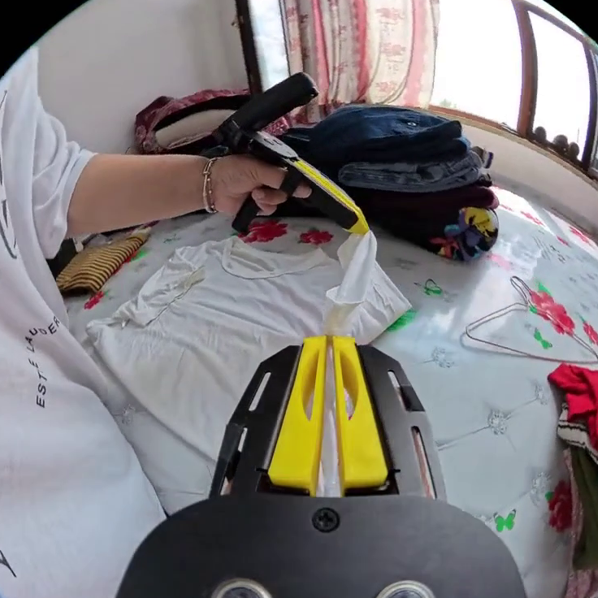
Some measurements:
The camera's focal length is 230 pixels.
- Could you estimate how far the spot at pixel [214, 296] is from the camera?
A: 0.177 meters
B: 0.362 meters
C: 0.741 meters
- B
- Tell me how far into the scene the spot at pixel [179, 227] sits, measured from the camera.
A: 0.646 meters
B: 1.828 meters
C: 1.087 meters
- A
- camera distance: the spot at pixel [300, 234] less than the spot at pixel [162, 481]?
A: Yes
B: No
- B
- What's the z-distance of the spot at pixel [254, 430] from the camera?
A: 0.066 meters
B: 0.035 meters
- A
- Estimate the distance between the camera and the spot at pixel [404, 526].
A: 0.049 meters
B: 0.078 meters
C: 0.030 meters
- C
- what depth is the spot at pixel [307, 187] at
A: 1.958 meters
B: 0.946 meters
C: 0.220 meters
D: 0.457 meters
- C
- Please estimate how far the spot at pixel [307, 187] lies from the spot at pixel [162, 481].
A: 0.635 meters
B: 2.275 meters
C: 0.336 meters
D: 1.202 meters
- C
